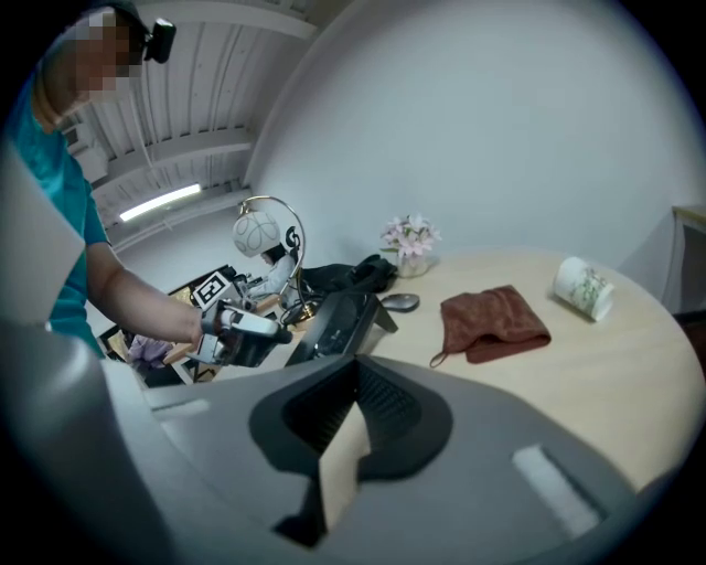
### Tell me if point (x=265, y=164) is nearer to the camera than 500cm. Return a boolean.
True

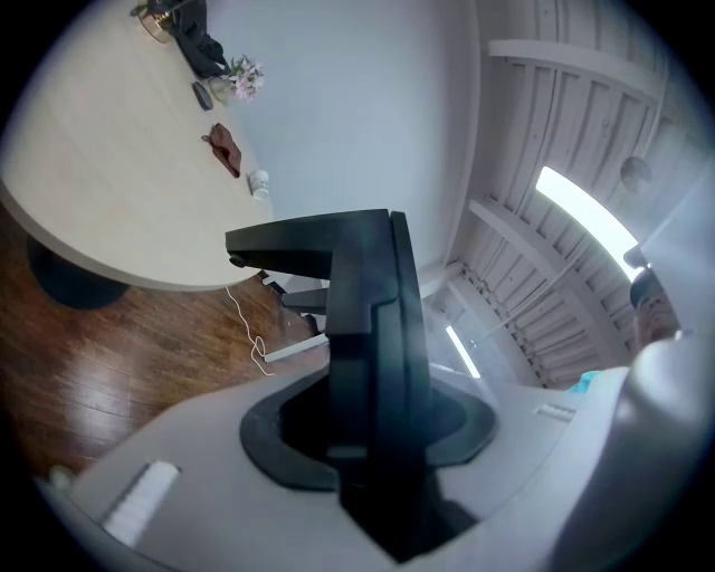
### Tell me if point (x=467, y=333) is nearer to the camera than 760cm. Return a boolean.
True

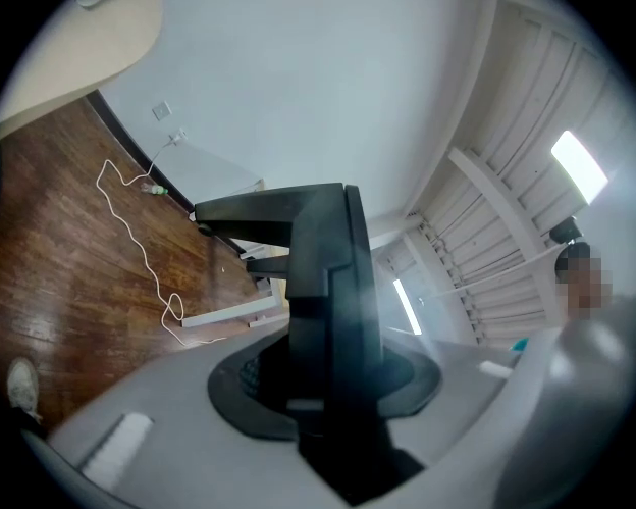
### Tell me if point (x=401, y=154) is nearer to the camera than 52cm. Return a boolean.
False

